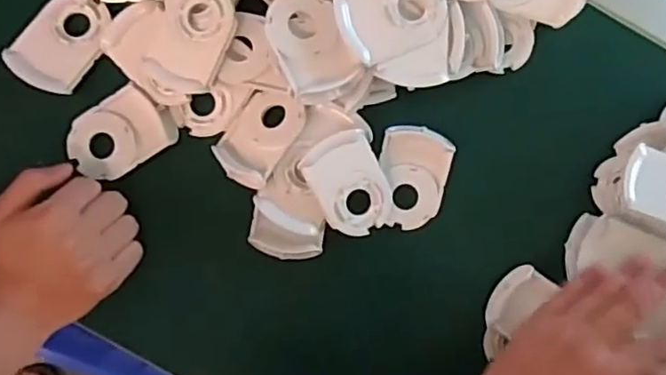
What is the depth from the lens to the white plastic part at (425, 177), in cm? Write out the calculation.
Opposite edges: (412, 125), (412, 230)
True size across the line of sight ≈ 8.8 cm
Size in pixels = 230 - 125 = 105 px
Focal length ≈ 620 px
Depth = focal length * true size / size in pixels = 620 * 8.8 / 105 = 52.0 cm
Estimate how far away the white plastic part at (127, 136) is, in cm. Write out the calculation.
Opposite edges: (78, 170), (168, 111)
True size across the line of sight ≈ 8.8 cm
Size in pixels = sqrt((168 - 78)^2 + (170 - 111)^2) = 108 px
Depth = focal length * true size / size in pixels = 620 * 8.8 / 108 = 50.5 cm
